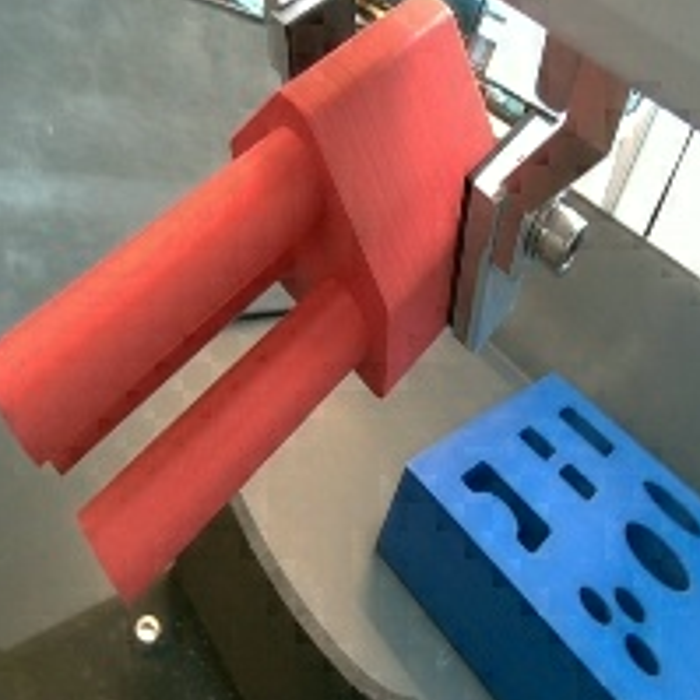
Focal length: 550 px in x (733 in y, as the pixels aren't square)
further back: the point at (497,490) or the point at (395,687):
point at (497,490)
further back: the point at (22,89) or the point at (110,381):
point at (22,89)
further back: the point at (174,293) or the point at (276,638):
point at (276,638)
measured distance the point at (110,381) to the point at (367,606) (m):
0.236
